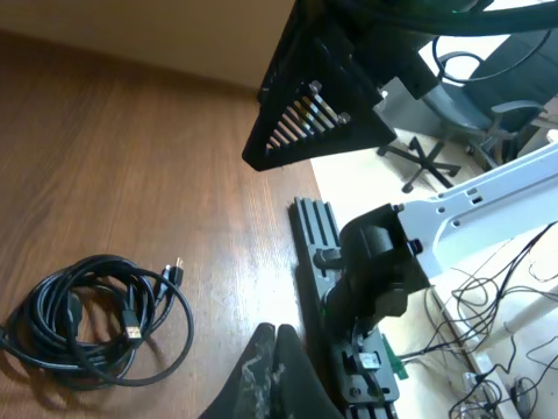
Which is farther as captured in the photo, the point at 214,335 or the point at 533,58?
the point at 533,58

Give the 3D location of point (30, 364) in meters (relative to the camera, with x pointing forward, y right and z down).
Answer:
(0.309, -0.204, 0.128)

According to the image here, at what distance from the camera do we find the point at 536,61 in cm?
206.2

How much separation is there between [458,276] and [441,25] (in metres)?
1.865

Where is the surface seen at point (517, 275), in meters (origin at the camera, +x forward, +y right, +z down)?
(2.025, 1.299, 0.357)

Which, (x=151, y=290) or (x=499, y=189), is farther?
(x=151, y=290)

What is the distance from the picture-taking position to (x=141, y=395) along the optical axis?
34.3 centimetres

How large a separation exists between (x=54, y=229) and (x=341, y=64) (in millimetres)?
403

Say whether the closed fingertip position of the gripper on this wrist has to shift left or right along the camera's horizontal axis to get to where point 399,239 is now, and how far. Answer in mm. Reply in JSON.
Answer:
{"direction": "right", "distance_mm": 112}

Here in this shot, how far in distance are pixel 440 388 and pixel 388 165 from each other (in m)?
1.426

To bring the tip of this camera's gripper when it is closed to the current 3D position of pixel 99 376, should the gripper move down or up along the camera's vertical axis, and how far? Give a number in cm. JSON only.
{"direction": "down", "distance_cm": 10.8}

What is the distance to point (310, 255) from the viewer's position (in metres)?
0.504

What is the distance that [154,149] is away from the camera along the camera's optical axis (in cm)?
58.2

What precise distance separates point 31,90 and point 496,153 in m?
2.776

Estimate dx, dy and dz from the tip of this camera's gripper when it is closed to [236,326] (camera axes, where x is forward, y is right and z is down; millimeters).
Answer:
(327, -47, 97)

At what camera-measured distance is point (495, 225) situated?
326 mm

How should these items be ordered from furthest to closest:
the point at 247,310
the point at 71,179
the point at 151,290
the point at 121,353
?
the point at 71,179, the point at 247,310, the point at 151,290, the point at 121,353

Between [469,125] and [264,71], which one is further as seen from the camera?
[469,125]

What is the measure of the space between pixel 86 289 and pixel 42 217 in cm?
11.3

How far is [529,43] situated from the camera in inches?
82.67

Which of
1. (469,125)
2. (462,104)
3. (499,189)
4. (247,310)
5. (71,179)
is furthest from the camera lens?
(462,104)

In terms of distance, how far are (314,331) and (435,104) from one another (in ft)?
6.528

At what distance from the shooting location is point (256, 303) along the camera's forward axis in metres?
0.452

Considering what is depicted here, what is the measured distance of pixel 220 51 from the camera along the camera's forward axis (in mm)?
760

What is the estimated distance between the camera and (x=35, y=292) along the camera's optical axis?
359 mm

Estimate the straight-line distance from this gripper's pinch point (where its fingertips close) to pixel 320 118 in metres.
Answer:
0.118

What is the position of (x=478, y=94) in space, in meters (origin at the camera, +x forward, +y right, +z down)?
(2.281, 1.218, -0.699)
